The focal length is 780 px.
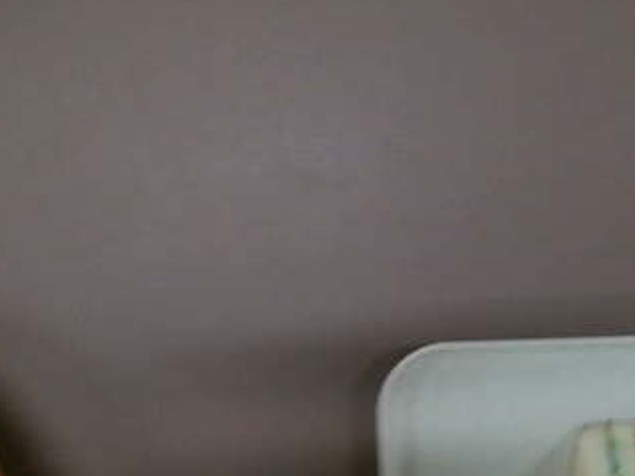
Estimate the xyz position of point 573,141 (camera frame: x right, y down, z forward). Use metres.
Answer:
(0.126, -0.047, 0.392)

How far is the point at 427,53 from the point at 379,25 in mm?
27

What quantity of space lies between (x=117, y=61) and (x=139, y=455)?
0.20 m

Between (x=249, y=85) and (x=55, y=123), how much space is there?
0.10m

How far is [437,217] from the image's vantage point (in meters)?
0.39

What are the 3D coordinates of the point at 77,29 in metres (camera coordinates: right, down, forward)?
(-0.121, -0.104, 0.402)

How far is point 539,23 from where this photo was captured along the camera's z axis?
39.4 centimetres

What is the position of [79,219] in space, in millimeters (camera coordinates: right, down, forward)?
(-123, -9, 400)

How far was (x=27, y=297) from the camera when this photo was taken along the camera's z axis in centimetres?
40.0

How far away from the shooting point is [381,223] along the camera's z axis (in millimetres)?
395

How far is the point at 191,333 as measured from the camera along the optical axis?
39.8 cm

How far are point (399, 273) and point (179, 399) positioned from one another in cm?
13.1

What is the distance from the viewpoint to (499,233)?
0.39m

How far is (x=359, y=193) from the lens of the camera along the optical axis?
39.6cm

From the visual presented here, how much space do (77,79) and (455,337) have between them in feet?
0.76

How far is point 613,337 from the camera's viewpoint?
390 mm

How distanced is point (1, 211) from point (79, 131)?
58mm

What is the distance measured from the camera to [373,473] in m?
0.39
